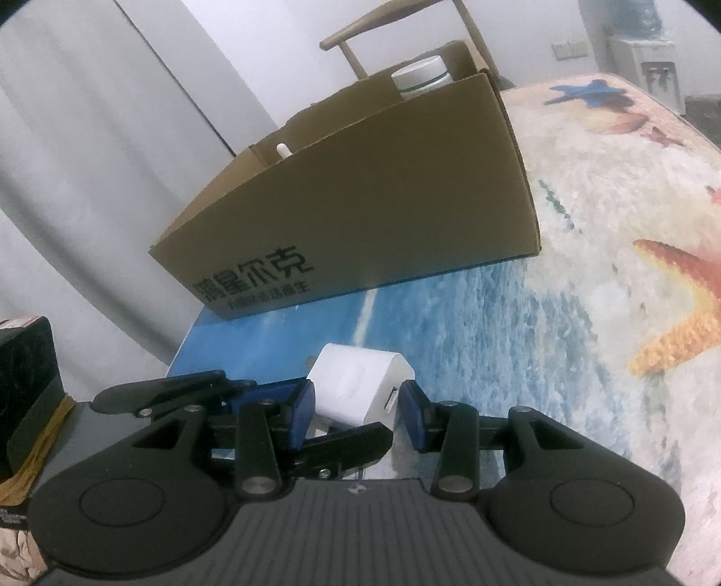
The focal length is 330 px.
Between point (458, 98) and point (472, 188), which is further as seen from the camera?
point (472, 188)

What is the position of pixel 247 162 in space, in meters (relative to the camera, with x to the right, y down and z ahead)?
(-0.140, -0.185, 0.388)

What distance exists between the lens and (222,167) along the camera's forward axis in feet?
4.10

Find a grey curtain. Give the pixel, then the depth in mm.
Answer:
(90, 180), 799 mm

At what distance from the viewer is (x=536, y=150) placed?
0.833 feet

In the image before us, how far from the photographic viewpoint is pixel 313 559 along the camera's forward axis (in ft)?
0.13

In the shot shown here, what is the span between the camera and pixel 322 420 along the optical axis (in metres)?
0.15

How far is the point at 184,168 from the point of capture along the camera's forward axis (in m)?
1.11

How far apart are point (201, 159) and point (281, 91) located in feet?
1.40

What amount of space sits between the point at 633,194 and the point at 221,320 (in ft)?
1.28

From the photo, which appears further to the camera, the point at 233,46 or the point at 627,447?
the point at 233,46

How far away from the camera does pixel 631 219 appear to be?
15.5 centimetres

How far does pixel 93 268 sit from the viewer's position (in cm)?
78.0

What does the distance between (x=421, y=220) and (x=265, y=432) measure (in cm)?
14.6

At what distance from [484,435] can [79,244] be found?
3.567 feet

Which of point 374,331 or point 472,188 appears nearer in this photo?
point 472,188

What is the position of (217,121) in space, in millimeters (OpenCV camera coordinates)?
(-573, -767, 1155)

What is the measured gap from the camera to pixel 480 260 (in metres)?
0.20
